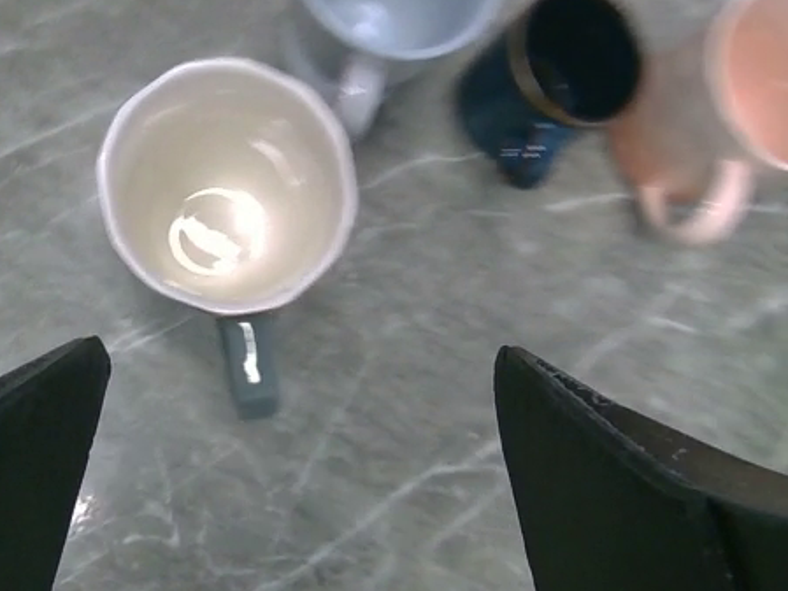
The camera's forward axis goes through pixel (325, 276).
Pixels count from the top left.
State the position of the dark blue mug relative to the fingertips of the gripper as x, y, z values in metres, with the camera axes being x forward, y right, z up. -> 0.194, 0.124, 0.121
